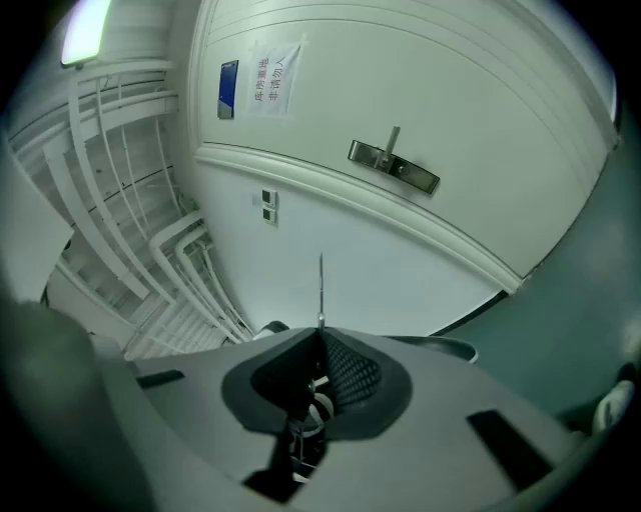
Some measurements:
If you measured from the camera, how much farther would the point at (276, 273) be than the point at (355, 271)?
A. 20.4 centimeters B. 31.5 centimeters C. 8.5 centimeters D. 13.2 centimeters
B.
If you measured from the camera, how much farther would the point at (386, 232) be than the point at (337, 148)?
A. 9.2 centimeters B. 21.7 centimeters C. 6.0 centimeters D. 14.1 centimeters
D.
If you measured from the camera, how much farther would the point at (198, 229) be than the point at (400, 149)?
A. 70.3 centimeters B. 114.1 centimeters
A.
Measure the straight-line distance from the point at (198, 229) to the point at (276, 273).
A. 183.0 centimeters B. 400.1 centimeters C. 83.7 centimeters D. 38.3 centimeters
C.
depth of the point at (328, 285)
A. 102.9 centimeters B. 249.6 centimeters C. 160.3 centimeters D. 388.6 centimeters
A.
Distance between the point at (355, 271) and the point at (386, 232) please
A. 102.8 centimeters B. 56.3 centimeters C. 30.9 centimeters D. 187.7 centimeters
C.
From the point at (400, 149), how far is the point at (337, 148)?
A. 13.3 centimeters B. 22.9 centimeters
B.
